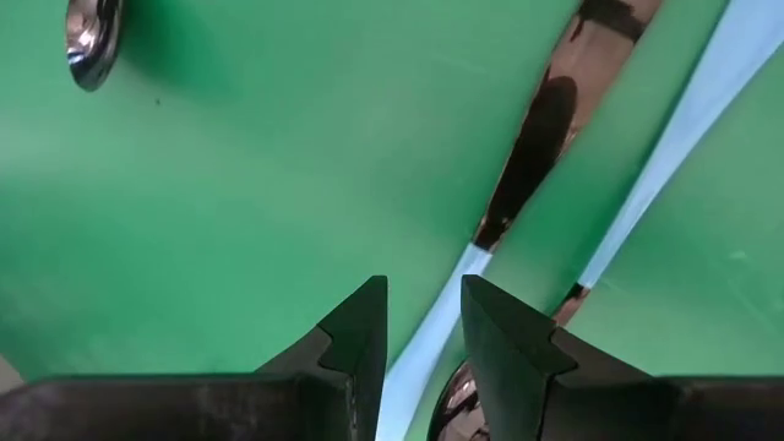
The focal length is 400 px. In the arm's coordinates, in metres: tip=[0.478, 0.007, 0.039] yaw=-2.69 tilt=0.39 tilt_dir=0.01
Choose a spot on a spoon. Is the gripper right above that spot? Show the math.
Spoon: pixel (93, 17)
Where the gripper would land: (459, 259)
Gap right in the image ≈ -0.130 m
Gap up in the image ≈ 0.087 m
Image right, in the arm's axes = (cos(yaw), sin(yaw)) = (cos(-2.69), sin(-2.69)) = (-0.900, -0.436)
Image up, in the arm's axes = (-sin(yaw), cos(yaw)) = (0.436, -0.900)
Move = gap right × image right + gap up × image up = -0.130 × (-0.900, -0.436) + 0.087 × (0.436, -0.900) = (0.155, -0.022) m
Target = tip + move = (0.478, 0.007) + (0.155, -0.022) = (0.633, -0.015) m
Length of the move = √(0.155² + (-0.022)²) = 0.157 m
Lined up (within 0.02 m)? 0.157 ≥ 0.02, so no
